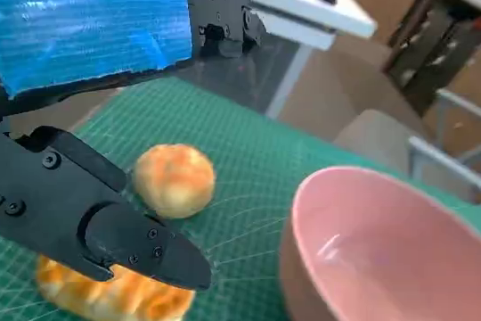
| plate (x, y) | Not found |
| bowl pixel | 377,259 |
